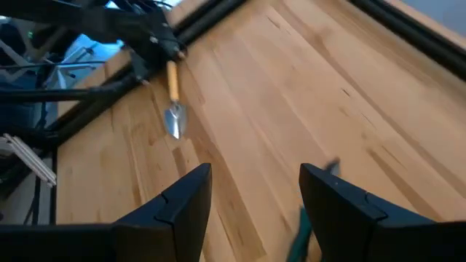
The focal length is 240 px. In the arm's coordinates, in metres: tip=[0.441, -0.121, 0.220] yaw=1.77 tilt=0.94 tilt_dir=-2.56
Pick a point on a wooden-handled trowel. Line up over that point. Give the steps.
Wooden-handled trowel: at (175, 113)
Spot straight below the gripper: (328, 223)
Gap right in the picture ≈ -0.247 m
Gap up in the picture ≈ 0.212 m
Picture right, in the arm's axes = (cos(yaw), sin(yaw)) = (cos(1.77), sin(1.77)) = (-0.198, 0.980)
Picture up, in the arm's axes = (-sin(yaw), cos(yaw)) = (-0.980, -0.198)
Move = gap right * picture right + gap up * picture up = -0.247 * (-0.198, 0.980) + 0.212 * (-0.980, -0.198) = (-0.159, -0.284) m
Goal = tip + move = (0.441, -0.121) + (-0.159, -0.284) = (0.282, -0.405) m
Distance to move = sqrt((-0.159)^2 + (-0.284)^2) = 0.325 m
Lined up before the move (within 0.02 m)? 0.325 >= 0.02, so no
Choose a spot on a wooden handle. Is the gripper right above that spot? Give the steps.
Wooden handle: at (172, 70)
Spot straight below the gripper: (328, 223)
Gap right in the picture ≈ -0.254 m
Gap up in the picture ≈ 0.308 m
Picture right, in the arm's axes = (cos(yaw), sin(yaw)) = (cos(1.77), sin(1.77)) = (-0.198, 0.980)
Picture up, in the arm's axes = (-sin(yaw), cos(yaw)) = (-0.980, -0.198)
Move = gap right * picture right + gap up * picture up = -0.254 * (-0.198, 0.980) + 0.308 * (-0.980, -0.198) = (-0.252, -0.310) m
Goal = tip + move = (0.441, -0.121) + (-0.252, -0.310) = (0.189, -0.431) m
Distance to move = sqrt((-0.252)^2 + (-0.310)^2) = 0.400 m
Lined up (within 0.02 m)? 0.400 >= 0.02, so no
